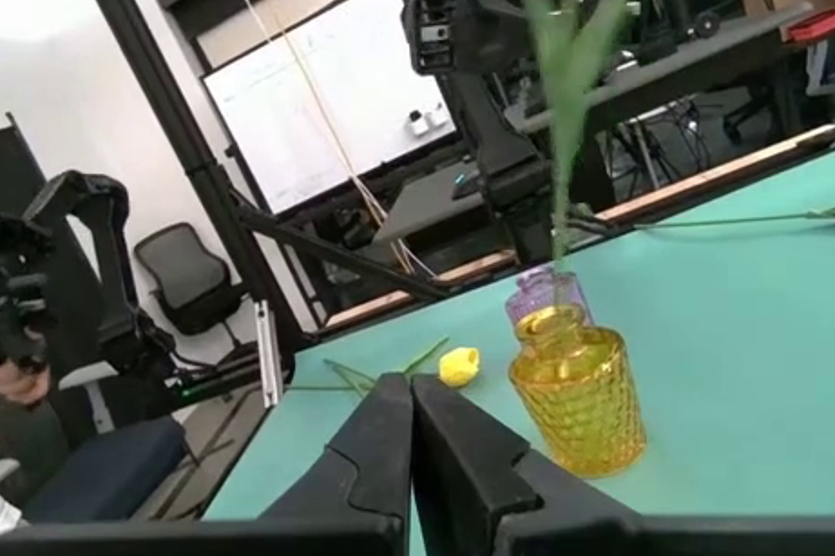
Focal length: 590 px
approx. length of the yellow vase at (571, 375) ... 11.2 cm
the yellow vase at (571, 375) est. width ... 6.5 cm
